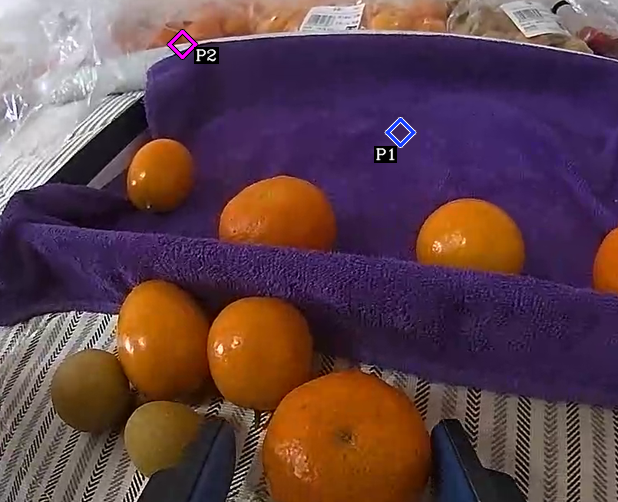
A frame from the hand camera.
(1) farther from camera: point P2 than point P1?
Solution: Yes
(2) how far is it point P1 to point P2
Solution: 21.3 cm
